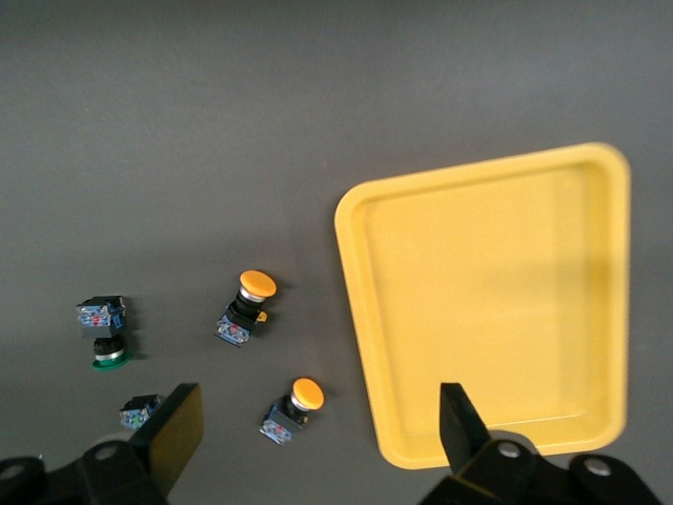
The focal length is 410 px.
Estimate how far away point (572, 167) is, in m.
0.38
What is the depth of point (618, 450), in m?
0.47
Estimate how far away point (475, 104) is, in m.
0.37
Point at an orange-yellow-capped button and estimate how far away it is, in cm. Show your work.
Pixel: (256, 283)
Edges: (242, 273), (272, 294)
Apparent size = sqrt((272 - 242)**2 + (294 - 273)**2) = 37 px
Physical size ~ 3.8 cm
Distance = focal length * physical size / apparent size = 410 * 3.8 / 37 = 42.1 cm
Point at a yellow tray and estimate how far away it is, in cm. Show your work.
Pixel: (487, 268)
Edges: (357, 336), (627, 290)
Apparent size = sqrt((627 - 357)**2 + (336 - 290)**2) = 274 px
Physical size ~ 26.3 cm
Distance = focal length * physical size / apparent size = 410 * 26.3 / 274 = 39.4 cm
